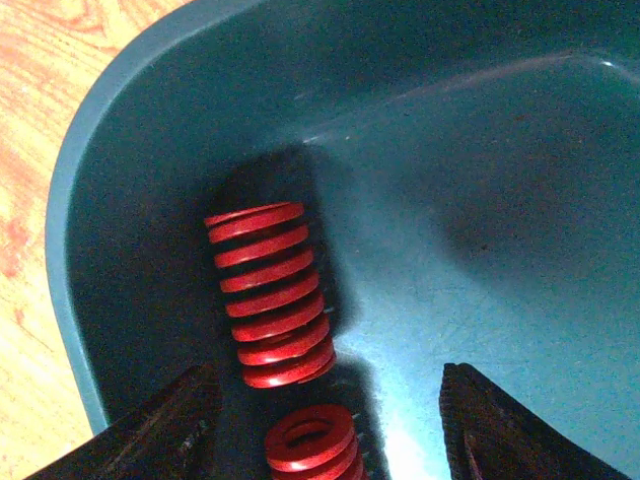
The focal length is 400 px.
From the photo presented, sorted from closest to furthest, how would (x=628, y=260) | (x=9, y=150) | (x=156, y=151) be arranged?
(x=156, y=151) → (x=628, y=260) → (x=9, y=150)

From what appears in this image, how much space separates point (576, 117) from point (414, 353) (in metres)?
0.085

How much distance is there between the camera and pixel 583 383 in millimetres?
118

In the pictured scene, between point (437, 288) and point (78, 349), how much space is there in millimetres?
98

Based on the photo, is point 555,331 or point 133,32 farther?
point 133,32

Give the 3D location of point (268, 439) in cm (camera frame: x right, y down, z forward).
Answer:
(-1.7, 6.5, 12.7)

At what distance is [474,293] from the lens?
0.122 m

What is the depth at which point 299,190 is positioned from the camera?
0.427ft

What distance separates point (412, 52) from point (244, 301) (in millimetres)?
78

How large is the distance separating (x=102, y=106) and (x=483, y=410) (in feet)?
0.288

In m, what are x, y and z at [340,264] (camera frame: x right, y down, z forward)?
(0.007, 0.008, 0.131)

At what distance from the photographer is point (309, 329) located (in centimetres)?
11.4

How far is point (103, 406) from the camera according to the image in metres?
0.083

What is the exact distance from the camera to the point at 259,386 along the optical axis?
11.3 cm

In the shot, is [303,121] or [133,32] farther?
[133,32]

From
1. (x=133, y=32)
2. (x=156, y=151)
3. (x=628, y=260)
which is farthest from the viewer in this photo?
(x=133, y=32)

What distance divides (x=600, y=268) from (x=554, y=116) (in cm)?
4.6

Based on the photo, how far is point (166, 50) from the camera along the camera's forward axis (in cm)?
6.9

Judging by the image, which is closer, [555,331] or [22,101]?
[555,331]

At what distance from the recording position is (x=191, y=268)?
0.112 meters

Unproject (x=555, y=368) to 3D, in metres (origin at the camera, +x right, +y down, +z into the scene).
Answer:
(0.073, 0.040, 0.119)

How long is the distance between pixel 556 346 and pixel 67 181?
0.136m

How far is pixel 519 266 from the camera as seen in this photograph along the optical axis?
11.8 cm
